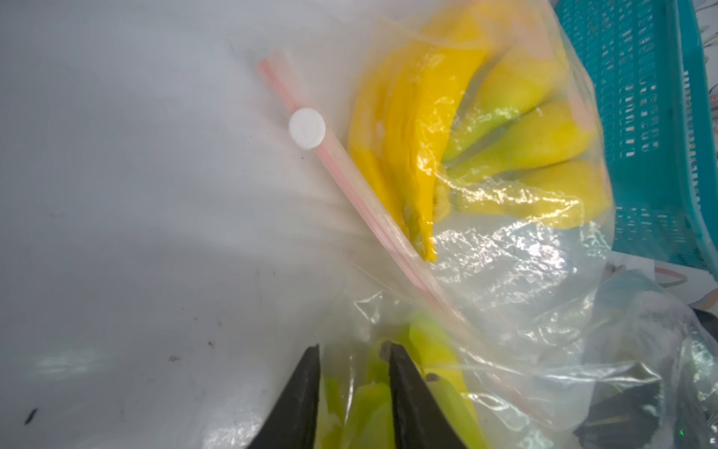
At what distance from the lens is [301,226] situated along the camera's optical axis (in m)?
0.13

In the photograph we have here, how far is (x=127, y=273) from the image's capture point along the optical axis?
0.09 meters

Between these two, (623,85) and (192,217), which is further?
(623,85)

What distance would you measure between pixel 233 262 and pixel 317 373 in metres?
0.06

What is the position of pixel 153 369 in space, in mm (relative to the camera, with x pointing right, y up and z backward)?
(-76, -54, -95)

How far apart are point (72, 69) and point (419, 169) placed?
0.422 ft

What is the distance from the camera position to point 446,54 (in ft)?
0.34

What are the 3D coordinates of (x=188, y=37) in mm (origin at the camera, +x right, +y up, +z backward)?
(-68, 69, -103)

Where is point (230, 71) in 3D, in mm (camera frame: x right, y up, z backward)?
(-54, 60, -110)

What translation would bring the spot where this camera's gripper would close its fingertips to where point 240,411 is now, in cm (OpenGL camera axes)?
(-5.0, -2.8, -1.5)

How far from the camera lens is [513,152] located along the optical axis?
0.12 metres

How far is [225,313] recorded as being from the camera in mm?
108

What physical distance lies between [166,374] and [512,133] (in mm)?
176

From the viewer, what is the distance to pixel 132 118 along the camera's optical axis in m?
0.09

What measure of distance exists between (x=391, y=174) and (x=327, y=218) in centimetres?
4.1

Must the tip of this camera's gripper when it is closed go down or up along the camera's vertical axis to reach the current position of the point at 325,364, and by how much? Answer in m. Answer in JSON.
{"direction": "down", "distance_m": 0.020}

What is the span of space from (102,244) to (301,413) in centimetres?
8.7

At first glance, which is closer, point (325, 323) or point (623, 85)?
point (325, 323)

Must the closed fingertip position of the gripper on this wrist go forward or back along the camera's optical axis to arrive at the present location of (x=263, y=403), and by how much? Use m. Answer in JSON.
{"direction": "forward", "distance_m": 0.020}

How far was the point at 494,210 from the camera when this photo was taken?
0.418 ft

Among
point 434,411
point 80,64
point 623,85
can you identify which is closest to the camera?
point 434,411

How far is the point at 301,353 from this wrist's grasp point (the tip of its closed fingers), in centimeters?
4.2

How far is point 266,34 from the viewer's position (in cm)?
11.9

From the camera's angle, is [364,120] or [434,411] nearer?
[434,411]

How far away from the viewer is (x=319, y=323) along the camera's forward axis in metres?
0.13

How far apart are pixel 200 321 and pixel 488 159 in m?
0.15

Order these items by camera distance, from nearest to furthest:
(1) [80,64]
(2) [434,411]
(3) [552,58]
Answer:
(2) [434,411]
(1) [80,64]
(3) [552,58]
